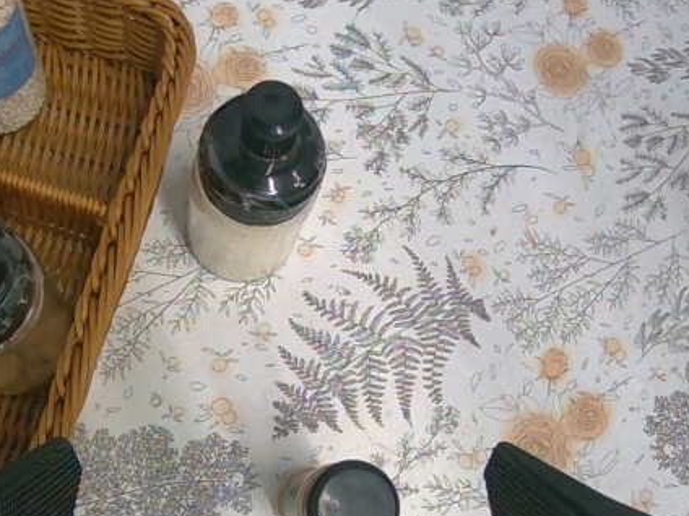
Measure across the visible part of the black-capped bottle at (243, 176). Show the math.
True size ≈ 5.5 cm
Edge pixels: (197, 158), (311, 204)
Size in pixels = √((311 − 197)² + (204 − 158)²) = 123 px
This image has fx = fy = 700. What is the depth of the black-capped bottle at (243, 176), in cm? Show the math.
Depth = focal length × true size ÷ size in pixels = 700 × 5.5 ÷ 123 = 31.3 cm
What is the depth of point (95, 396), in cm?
38.9
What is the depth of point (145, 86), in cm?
41.1
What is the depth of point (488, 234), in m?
0.450
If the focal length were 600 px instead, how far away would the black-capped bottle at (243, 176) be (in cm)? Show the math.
Depth = focal length × true size ÷ size in pixels = 600 × 5.5 ÷ 123 = 26.8 cm
